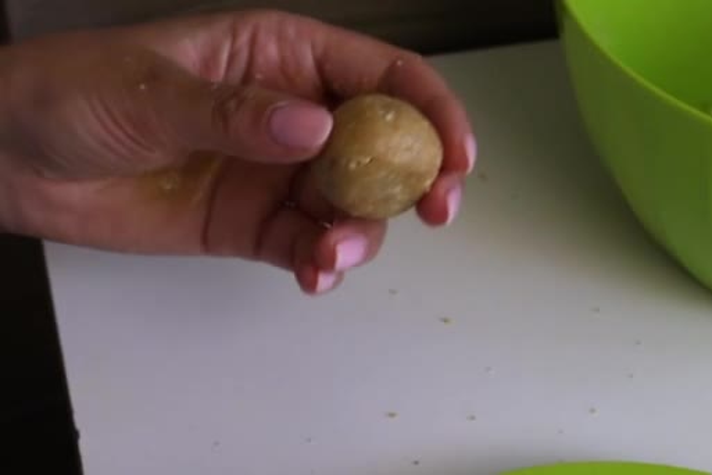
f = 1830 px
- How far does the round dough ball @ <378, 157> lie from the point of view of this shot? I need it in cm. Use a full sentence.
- Looking through the camera, the round dough ball @ <378, 157> is about 45 cm away.
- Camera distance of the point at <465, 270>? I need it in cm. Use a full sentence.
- Relative to the camera, the point at <465, 270> sits at a depth of 53 cm.
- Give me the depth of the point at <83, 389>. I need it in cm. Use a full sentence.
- Measured from the camera, the point at <83, 389> is 48 cm away.
